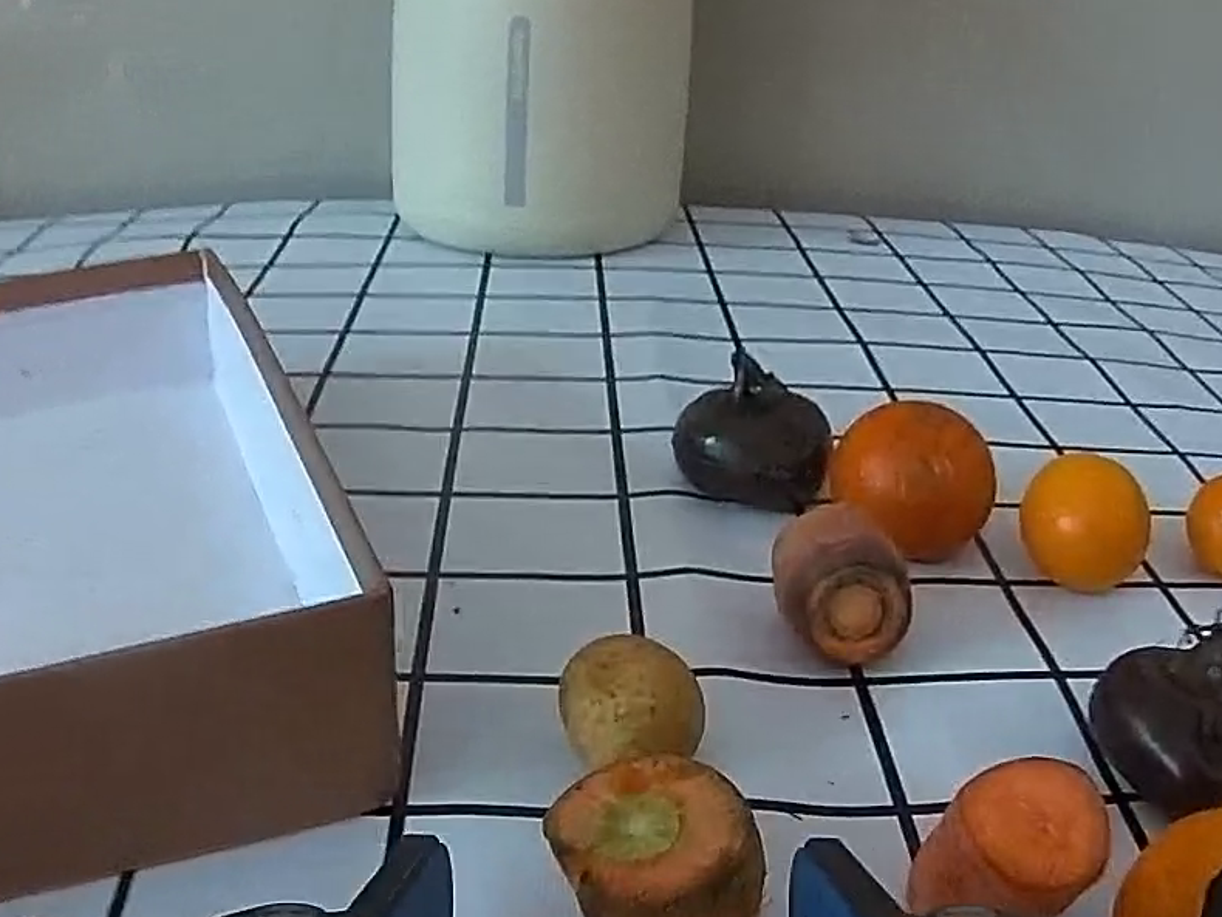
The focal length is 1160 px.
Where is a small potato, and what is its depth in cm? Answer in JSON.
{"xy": [627, 693], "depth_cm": 20.3}
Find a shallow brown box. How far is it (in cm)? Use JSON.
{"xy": [8, 588], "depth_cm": 25.0}
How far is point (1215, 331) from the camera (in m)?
0.475
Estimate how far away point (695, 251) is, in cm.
50.5
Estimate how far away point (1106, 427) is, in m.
0.371
